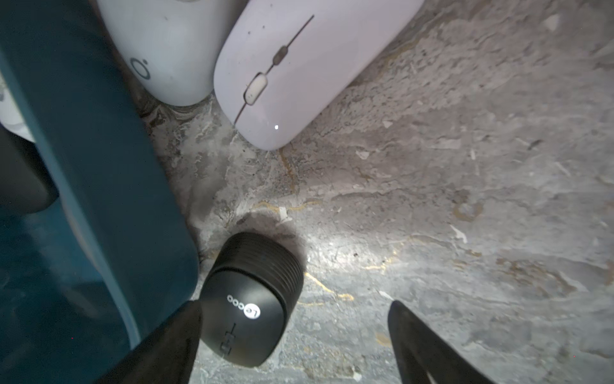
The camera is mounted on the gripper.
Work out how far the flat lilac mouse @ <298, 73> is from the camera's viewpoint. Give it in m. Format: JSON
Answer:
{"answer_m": 0.10}
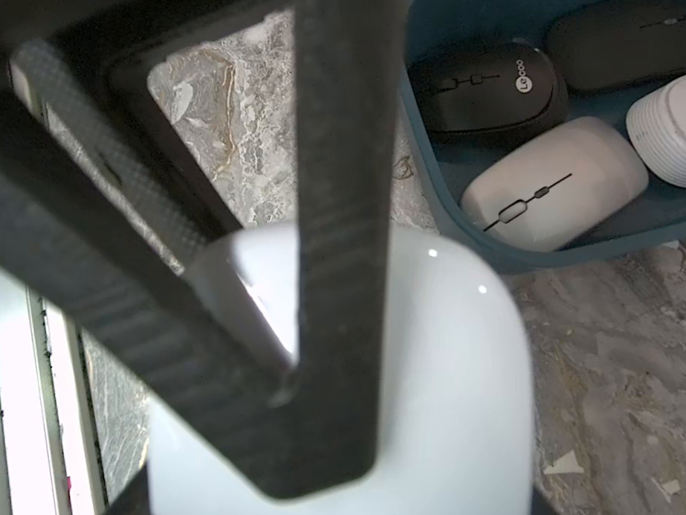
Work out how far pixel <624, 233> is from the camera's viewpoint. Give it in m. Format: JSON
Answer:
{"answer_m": 0.28}
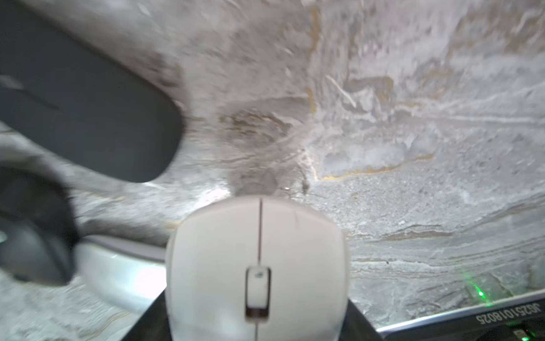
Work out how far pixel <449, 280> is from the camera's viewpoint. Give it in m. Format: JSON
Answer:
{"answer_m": 0.18}
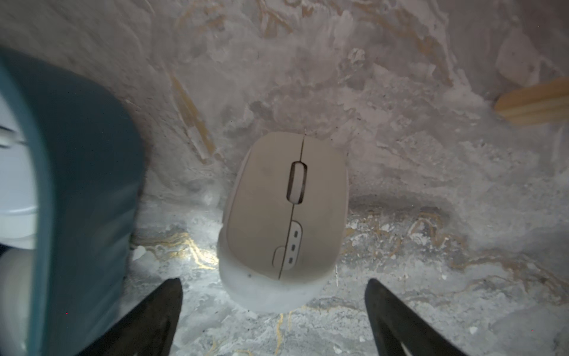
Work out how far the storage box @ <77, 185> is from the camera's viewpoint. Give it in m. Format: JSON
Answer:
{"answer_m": 0.07}
